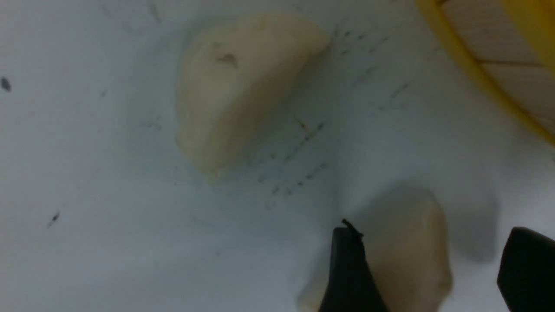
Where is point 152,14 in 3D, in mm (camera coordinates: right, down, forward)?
(-40, -46, 123)

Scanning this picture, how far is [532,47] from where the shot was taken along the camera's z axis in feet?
0.226

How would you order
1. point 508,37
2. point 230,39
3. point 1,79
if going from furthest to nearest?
point 1,79, point 230,39, point 508,37

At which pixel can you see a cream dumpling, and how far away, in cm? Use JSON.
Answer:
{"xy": [412, 260], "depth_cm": 12.3}

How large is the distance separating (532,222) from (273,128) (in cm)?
8.7

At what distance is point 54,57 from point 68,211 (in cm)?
5.3

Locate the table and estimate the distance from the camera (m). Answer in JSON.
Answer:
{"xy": [109, 216], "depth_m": 0.139}

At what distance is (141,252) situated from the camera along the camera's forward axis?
14.1cm

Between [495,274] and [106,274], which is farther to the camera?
[106,274]

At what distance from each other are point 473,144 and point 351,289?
6.8 centimetres

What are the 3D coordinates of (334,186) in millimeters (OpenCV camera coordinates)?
(18, 8, 128)

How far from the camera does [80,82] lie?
0.425 feet

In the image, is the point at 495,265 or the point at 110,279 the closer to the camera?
the point at 495,265

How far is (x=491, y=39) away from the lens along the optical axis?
0.270 feet

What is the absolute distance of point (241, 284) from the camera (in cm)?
14.0

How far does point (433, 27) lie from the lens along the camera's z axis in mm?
108

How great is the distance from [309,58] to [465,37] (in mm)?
43

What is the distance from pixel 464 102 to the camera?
119 millimetres

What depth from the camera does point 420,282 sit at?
123 mm
